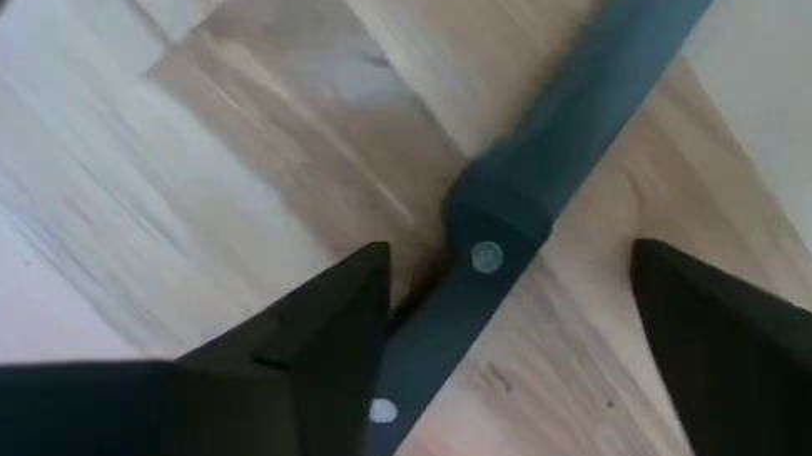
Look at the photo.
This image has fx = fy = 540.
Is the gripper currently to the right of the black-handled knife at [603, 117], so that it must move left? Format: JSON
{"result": false}
